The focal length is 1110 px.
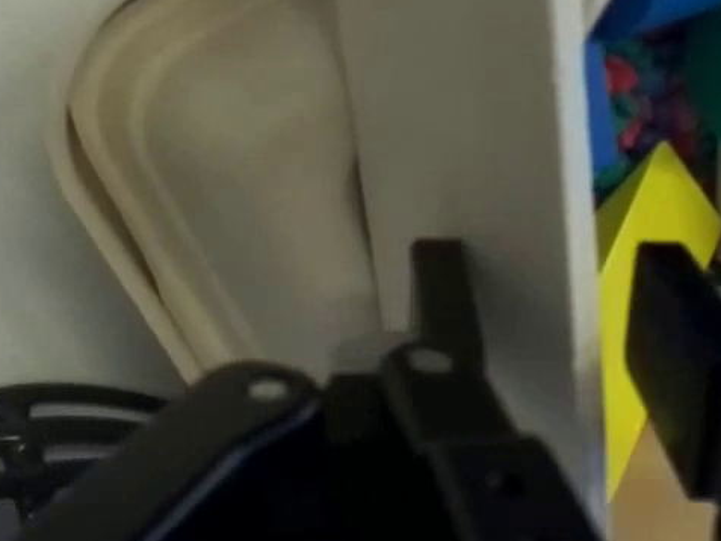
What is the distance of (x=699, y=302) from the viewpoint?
0.479 ft

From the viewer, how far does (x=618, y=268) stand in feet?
0.68

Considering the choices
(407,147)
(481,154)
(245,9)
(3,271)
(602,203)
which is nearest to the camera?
(481,154)

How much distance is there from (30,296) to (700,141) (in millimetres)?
148

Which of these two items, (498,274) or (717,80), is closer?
(498,274)

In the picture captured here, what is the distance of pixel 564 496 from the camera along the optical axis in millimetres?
98

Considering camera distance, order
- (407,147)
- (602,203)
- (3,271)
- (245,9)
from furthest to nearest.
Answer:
(3,271) > (602,203) > (245,9) > (407,147)

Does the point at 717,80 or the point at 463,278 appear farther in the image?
the point at 717,80

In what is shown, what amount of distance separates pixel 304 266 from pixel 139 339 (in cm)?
8.0

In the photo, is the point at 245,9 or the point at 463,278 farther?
the point at 245,9

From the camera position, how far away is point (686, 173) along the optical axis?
0.713 ft

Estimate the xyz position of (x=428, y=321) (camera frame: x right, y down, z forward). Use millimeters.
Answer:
(9, 6, 143)

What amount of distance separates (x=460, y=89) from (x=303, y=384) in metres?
0.05

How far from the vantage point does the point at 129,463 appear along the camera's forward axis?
0.355 feet

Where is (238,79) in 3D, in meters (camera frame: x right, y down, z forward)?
(-0.021, -0.033, 0.189)

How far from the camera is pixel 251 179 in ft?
0.63

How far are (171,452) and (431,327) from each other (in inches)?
1.69

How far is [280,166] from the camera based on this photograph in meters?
0.19

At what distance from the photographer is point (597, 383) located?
150 millimetres

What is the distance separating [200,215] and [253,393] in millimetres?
88

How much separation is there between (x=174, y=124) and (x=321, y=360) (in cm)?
5.3

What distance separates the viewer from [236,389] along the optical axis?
0.12m

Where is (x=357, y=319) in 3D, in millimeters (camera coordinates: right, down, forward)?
(-1, 9, 206)
